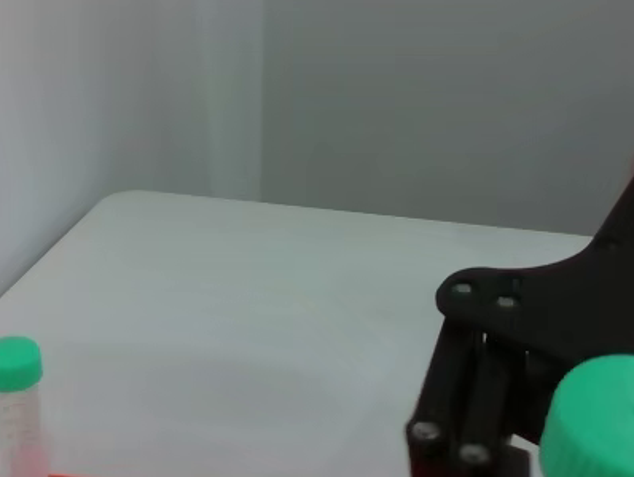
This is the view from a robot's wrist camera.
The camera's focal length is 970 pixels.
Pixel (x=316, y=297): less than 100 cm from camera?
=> yes
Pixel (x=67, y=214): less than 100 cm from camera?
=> yes
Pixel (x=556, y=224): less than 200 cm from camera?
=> yes
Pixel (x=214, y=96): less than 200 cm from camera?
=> yes
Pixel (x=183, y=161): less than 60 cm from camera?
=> no
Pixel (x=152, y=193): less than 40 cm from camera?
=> no
